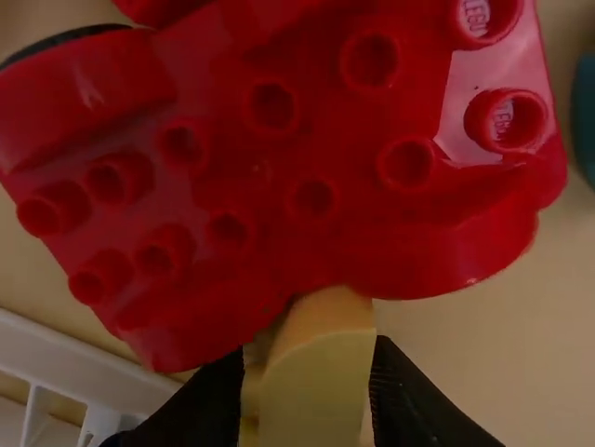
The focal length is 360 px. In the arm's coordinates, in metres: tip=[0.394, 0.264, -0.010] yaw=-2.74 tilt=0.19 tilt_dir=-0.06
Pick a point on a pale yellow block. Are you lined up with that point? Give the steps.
Pale yellow block: pixel (315, 396)
Going straight down, the gripper lands at: (307, 358)
Gap right in the picture ≈ 0.005 m
Gap up in the picture ≈ 0.012 m, ignoring height (the point only appears below the landing spot because of the viewpoint)
Picture right, in the arm's axes = (cos(yaw), sin(yaw)) = (cos(-2.74), sin(-2.74)) = (-0.920, -0.391)
Picture up, in the arm's axes = (-sin(yaw), cos(yaw)) = (0.391, -0.920)
Move = gap right × picture right + gap up × picture up = 0.005 × (-0.920, -0.391) + 0.012 × (0.391, -0.920) = (0.000, -0.013) m
Goal = tip + move = (0.394, 0.264) + (0.000, -0.013) = (0.394, 0.251) m
Distance to move = √(0.000² + (-0.013)²) = 0.013 m
Lined up (within 0.02 m)? 0.013 < 0.02, so yes
